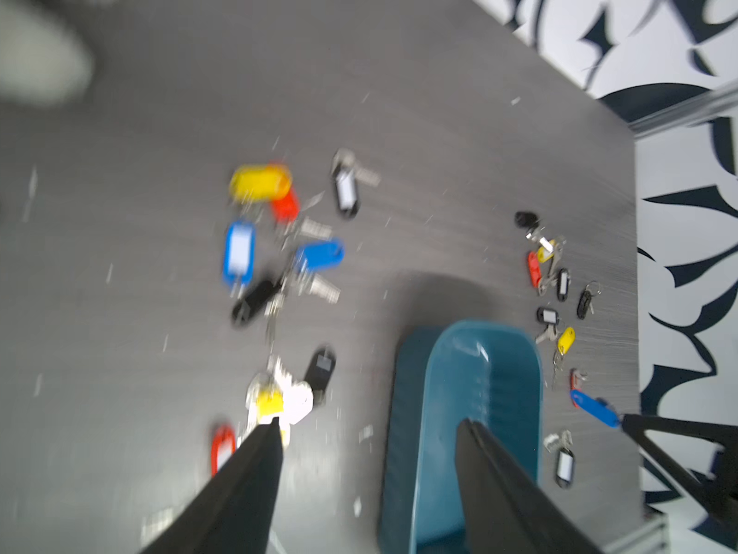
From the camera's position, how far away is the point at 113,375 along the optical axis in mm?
210

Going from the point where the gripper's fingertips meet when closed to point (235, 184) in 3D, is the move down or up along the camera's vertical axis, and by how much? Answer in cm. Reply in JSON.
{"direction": "up", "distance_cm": 11.9}

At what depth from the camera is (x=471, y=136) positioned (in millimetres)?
411

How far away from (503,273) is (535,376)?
0.133 m

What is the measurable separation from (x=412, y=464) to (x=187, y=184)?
278mm

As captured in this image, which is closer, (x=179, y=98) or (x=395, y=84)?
(x=179, y=98)

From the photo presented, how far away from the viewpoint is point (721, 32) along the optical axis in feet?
1.611

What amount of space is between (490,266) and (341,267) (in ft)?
0.710

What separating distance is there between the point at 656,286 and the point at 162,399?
0.834m

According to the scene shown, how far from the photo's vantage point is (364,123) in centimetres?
32.5

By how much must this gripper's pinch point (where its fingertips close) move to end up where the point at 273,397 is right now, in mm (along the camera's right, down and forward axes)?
(-78, 47, 164)

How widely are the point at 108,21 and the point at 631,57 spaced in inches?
29.65

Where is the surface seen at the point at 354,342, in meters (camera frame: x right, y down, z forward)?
(-0.014, 0.060, 0.305)

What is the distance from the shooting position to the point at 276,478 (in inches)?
3.74

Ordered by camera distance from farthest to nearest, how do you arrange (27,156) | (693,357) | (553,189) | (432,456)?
(693,357)
(553,189)
(432,456)
(27,156)

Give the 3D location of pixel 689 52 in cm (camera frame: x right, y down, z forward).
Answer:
(54.4, -35.8, 52.5)

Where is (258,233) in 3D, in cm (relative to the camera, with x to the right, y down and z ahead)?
(-9.5, -3.6, 26.2)

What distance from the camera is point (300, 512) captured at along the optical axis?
0.885 feet

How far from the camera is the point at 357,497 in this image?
0.298m

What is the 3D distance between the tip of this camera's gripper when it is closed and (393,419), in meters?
0.223

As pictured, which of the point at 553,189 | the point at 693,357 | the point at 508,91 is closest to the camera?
the point at 508,91

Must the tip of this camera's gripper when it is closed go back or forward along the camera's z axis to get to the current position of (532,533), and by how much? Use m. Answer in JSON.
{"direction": "back", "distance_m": 0.038}

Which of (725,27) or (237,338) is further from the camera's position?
(725,27)

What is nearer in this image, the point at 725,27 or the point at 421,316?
the point at 421,316

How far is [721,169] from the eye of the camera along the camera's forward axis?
572 mm

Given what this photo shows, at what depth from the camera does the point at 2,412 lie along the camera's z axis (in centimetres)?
18.3

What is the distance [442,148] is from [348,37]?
15.6cm
